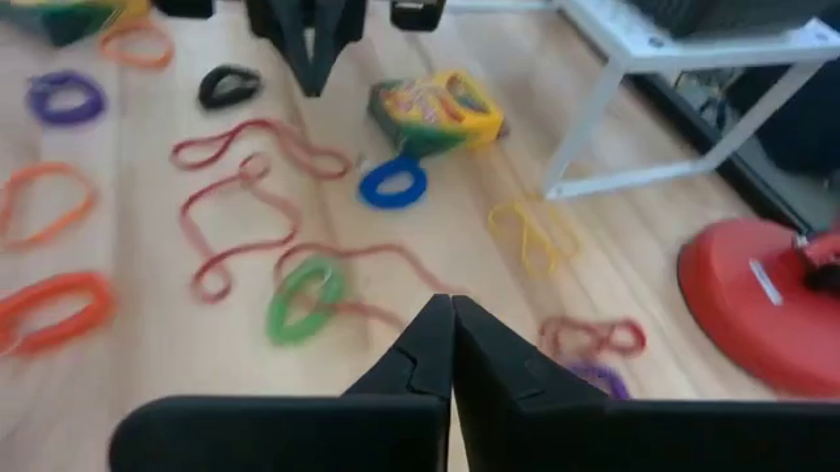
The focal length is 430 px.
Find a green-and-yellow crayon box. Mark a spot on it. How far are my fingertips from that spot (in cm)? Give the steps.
Where the fingertips would meet: at (459, 313), depth ≈ 10.9 cm
Green-and-yellow crayon box: at (436, 113), depth ≈ 35.5 cm
Ahead = object depth − fingertip depth = 35.5 − 10.9 = 24.6 cm
Right of the fingertips ≈ 0.5 cm
Down from the fingertips ≈ -12.5 cm
Total distance = √(ahead² + right² + down²) = √(24.6² + 0.5² + (-12.5)²) = 27.6 cm
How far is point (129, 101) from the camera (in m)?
0.337
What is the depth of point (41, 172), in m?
0.285
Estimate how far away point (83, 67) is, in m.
0.349
